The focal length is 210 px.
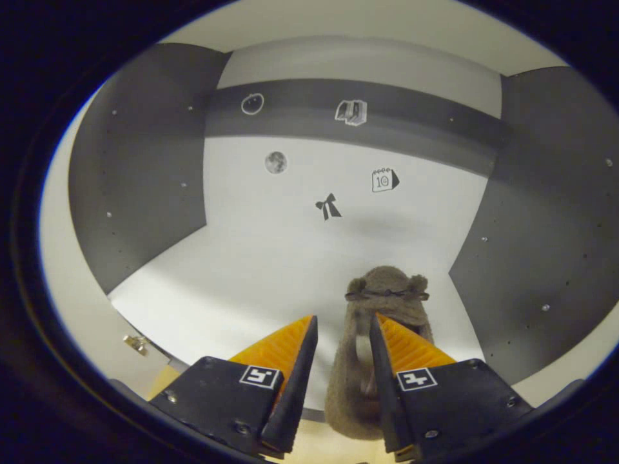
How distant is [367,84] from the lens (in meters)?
0.219

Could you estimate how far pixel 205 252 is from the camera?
0.327 m

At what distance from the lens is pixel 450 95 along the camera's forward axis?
183 mm

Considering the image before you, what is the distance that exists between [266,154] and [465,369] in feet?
1.195

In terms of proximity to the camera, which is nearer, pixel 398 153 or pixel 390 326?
pixel 390 326

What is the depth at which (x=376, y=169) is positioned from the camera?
27.7 centimetres

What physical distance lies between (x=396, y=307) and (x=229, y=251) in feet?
0.943

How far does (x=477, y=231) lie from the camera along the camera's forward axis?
0.776ft

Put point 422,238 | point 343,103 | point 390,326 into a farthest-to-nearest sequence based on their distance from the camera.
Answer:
point 422,238 → point 343,103 → point 390,326

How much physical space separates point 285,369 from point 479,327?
249mm

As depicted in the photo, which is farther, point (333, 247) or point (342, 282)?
point (333, 247)

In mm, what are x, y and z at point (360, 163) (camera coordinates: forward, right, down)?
(280, 71, -115)

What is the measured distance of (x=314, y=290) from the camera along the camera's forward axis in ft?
0.888

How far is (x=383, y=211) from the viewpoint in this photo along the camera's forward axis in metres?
0.302

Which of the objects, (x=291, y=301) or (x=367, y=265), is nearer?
(x=291, y=301)

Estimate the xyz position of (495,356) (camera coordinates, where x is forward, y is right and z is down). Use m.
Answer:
(0.107, 0.188, 0.154)

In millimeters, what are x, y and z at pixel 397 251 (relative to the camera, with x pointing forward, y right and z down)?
(323, 148, 38)

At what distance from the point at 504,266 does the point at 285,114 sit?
390 millimetres

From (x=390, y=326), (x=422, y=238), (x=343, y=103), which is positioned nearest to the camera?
(x=390, y=326)

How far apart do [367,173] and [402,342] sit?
25.8cm

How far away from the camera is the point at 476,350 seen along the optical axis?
0.141 meters

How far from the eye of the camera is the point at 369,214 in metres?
0.310

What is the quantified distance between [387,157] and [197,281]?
34.2 cm
